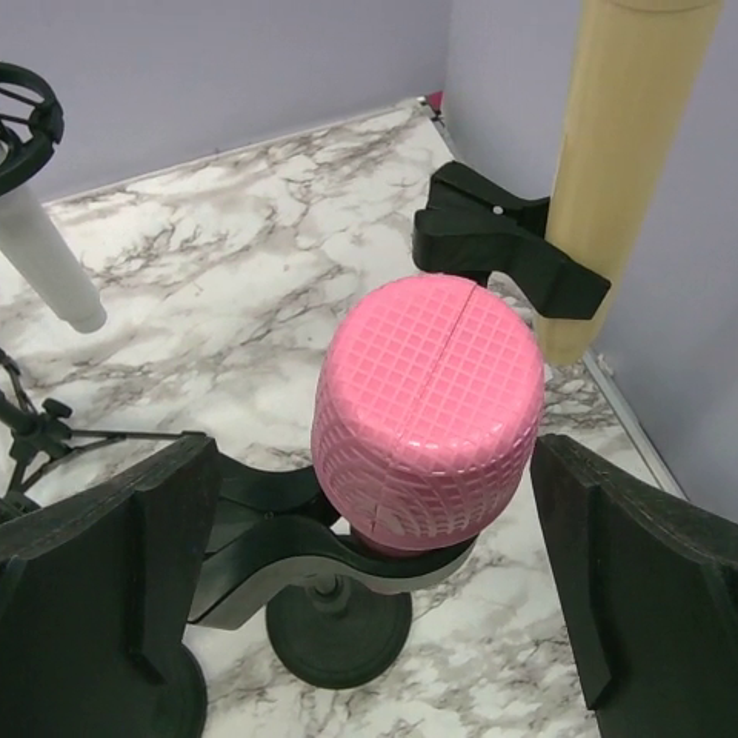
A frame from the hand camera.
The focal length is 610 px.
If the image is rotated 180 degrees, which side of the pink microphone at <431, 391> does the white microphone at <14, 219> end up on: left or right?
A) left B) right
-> B)
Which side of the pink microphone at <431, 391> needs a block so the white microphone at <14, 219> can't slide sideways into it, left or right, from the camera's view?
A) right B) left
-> B)
